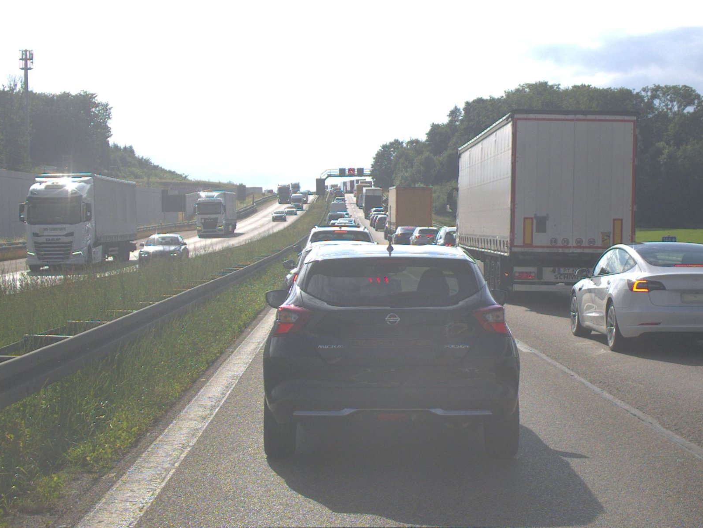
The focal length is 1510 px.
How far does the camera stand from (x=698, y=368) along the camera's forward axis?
57.6 feet

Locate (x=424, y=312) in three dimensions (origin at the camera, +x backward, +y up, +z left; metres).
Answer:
(-9.62, -0.31, -0.46)

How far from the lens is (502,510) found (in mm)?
8491

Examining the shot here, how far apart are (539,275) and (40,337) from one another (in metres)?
19.6

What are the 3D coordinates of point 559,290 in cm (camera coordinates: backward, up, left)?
(-3062, -53, -423)

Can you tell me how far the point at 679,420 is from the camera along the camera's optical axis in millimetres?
12667

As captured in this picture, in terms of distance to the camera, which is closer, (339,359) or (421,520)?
(421,520)

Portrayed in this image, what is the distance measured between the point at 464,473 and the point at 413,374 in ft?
2.39

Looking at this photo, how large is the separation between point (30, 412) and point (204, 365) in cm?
638

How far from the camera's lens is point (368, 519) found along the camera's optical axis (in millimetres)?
8178

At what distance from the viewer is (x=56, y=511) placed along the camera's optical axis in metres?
8.42

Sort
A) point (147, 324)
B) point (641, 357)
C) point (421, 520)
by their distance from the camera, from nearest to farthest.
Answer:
point (421, 520)
point (147, 324)
point (641, 357)

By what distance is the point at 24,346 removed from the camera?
1161 cm

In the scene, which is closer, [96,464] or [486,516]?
[486,516]

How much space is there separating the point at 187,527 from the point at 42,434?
2.50m

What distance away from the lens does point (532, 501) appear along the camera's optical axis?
8755 mm

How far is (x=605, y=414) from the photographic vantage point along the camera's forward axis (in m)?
13.1

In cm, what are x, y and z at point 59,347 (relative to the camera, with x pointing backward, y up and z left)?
(-1196, -65, 232)

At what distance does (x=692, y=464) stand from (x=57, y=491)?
14.0 feet

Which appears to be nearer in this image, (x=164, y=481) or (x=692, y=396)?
(x=164, y=481)

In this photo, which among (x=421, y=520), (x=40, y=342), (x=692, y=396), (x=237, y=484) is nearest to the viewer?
(x=421, y=520)

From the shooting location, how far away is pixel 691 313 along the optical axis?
18.9 m

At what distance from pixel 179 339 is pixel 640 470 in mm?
6729
